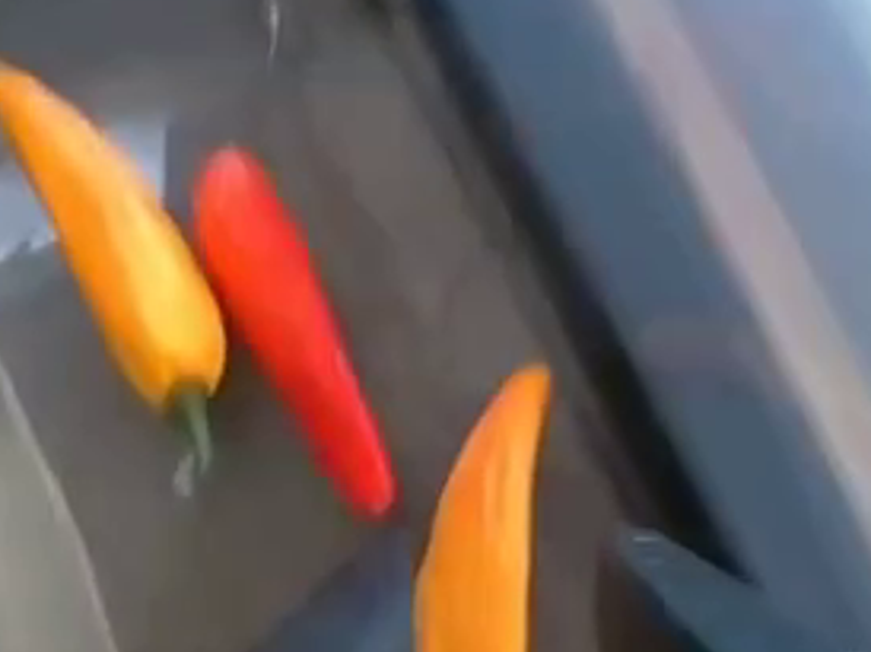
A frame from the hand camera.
<question>Measure the width of the red pepper from the image.</question>
<answer>approx. 1.2 cm</answer>
<question>Give the true size of the red pepper along its longest axis.</question>
<answer>approx. 5.8 cm</answer>
